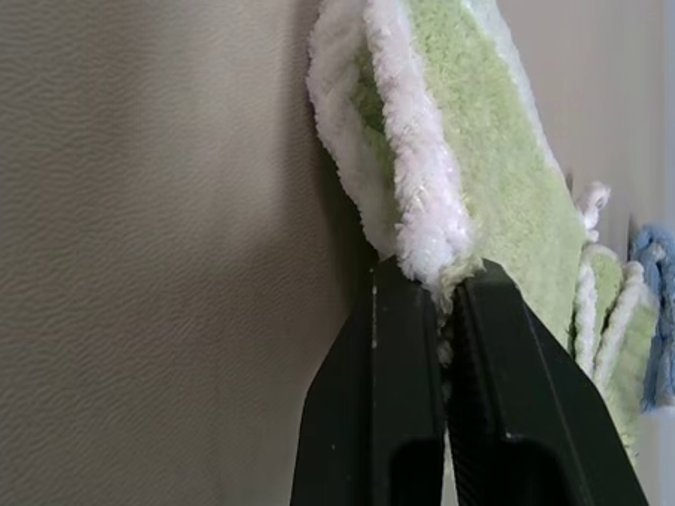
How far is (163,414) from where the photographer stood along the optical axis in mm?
81

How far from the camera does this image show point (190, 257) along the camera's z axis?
0.08 meters

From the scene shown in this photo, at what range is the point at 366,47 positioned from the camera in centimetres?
9.4

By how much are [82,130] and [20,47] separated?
1.1 cm

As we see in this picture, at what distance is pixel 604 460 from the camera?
0.06 meters

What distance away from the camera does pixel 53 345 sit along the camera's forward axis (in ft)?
0.23

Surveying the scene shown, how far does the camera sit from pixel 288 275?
101mm

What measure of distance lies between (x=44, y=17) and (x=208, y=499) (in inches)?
2.66

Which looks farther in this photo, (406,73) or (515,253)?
(515,253)

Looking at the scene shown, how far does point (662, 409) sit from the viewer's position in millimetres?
418

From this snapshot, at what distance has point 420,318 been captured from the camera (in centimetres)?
7.3

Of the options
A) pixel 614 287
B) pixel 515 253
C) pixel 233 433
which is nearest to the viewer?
pixel 233 433

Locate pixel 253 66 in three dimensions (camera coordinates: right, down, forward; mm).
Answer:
(-13, -30, 94)

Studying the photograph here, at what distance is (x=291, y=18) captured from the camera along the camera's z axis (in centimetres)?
9.9

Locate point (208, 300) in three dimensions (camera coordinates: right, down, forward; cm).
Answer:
(-1.9, 0.7, 8.7)

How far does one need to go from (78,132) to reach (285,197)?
37 mm

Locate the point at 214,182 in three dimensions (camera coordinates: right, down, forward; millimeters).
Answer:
(-18, -10, 88)

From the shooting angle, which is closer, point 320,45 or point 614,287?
point 320,45

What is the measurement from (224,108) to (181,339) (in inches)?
1.37

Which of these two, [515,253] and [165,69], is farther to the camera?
[515,253]

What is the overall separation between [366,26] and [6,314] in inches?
2.56

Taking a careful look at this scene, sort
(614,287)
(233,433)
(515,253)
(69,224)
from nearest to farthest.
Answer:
1. (69,224)
2. (233,433)
3. (515,253)
4. (614,287)

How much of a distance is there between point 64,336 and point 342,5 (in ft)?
0.22
